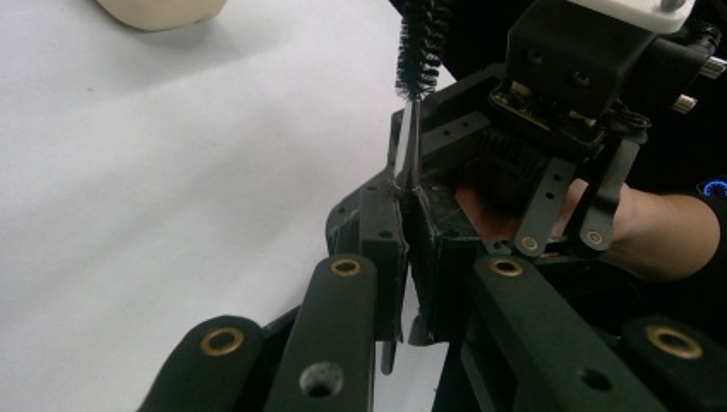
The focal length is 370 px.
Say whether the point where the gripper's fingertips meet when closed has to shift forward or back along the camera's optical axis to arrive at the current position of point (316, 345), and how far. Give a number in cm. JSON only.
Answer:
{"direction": "back", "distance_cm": 5.7}

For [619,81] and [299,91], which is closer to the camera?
[619,81]

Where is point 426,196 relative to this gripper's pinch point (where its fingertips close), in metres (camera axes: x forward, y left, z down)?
(-0.013, -0.007, -0.004)

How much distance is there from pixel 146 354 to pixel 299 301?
0.254 feet

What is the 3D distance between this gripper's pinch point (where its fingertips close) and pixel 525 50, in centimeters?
8.3

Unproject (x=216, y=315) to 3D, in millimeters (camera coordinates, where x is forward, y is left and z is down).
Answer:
(174, 69, 51)

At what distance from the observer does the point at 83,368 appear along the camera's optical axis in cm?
13.5

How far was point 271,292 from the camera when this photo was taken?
0.647 feet

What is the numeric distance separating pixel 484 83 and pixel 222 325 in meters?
0.16

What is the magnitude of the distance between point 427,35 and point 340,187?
19.3 centimetres

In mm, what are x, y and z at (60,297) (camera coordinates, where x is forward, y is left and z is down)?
(140, 115, 35)

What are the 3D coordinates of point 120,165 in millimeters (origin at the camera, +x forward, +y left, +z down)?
(176, 116, -19)

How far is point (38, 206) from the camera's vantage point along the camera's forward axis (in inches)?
5.83

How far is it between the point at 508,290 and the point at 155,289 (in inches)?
6.02

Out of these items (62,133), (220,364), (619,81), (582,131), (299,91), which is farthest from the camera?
(299,91)

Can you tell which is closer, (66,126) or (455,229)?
(455,229)

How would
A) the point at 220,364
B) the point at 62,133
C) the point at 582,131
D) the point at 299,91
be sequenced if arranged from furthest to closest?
the point at 299,91, the point at 62,133, the point at 582,131, the point at 220,364

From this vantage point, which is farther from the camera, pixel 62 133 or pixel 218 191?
pixel 218 191

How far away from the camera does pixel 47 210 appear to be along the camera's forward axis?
0.15 meters

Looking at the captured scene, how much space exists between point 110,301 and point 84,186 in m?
0.05

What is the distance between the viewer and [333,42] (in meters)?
0.35

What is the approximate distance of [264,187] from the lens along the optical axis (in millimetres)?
226

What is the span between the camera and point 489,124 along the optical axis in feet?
0.53

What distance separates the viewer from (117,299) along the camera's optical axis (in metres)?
0.15

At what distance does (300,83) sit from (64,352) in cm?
22.6

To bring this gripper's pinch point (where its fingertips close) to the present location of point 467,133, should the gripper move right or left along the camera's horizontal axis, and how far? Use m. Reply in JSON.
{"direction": "right", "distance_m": 0.034}

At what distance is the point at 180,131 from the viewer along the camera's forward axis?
0.674 ft
